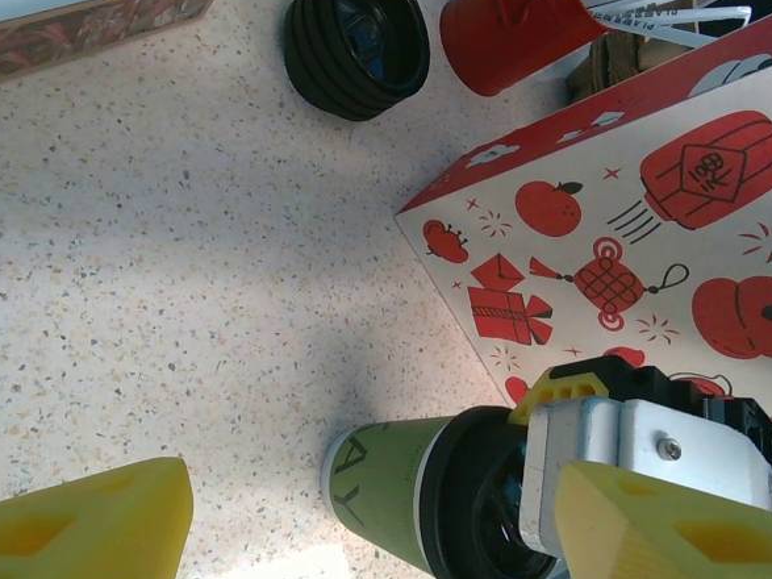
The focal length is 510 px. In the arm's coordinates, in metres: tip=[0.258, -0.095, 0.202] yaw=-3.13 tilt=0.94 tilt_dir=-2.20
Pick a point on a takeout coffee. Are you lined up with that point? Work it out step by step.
Takeout coffee: pixel (392, 488)
Where the gripper would land if lowered straight down: (115, 438)
Offset right in the image: about 0.107 m
Offset up in the image: about -0.022 m
Image right, in the arm's axes = (cos(yaw), sin(yaw)) = (cos(-3.13), sin(-3.13)) = (-1.000, -0.012)
Image up, in the arm's axes = (-sin(yaw), cos(yaw)) = (0.012, -1.000)
Move = offset right * image right + offset up * image up = 0.107 * (-1.000, -0.012) + (-0.022) * (0.012, -1.000) = (-0.107, 0.021) m
New position = tip + move = (0.258, -0.095) + (-0.107, 0.021) = (0.151, -0.074) m
Length of the move = sqrt((-0.107)^2 + 0.021^2) = 0.109 m
Lined up (within 0.02 m)? 0.109 >= 0.02, so no
